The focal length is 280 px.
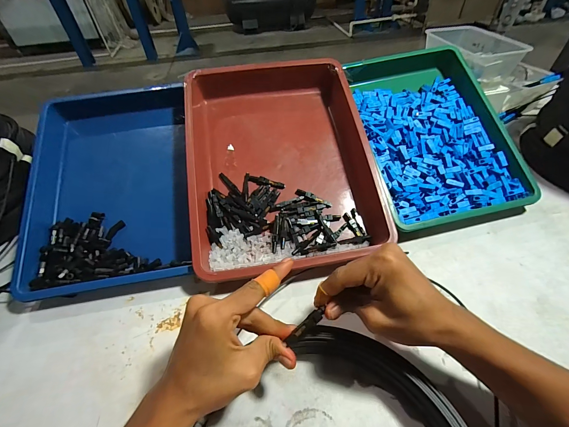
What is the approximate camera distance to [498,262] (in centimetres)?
37.9

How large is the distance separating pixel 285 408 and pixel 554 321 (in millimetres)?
318

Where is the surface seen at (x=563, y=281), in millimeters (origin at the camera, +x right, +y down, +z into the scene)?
(354, 86, 350)

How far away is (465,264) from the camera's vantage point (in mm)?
376

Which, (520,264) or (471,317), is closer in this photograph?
(471,317)

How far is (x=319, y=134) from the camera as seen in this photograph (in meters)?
0.47

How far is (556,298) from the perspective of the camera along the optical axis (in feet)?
1.10

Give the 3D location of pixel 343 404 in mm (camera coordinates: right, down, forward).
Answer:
(58, 188, 272)

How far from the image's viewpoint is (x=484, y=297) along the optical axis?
34.1cm

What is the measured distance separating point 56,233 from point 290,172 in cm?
35.5

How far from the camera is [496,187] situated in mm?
431

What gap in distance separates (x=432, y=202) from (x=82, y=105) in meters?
0.60

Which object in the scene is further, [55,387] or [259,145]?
[259,145]

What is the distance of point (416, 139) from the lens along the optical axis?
455 millimetres

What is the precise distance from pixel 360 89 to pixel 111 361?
552mm

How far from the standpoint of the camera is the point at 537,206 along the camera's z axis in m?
0.43

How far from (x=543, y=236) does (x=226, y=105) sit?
536 millimetres

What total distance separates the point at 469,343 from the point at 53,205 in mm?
538

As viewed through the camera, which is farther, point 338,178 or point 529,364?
point 338,178

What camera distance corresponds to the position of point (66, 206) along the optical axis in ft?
1.37

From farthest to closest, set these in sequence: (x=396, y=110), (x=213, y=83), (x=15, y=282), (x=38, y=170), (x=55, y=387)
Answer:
1. (x=213, y=83)
2. (x=396, y=110)
3. (x=38, y=170)
4. (x=15, y=282)
5. (x=55, y=387)

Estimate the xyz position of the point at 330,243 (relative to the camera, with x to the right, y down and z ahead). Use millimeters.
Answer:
(66, 42, 392)

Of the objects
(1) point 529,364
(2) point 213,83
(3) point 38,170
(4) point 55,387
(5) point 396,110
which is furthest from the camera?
(2) point 213,83
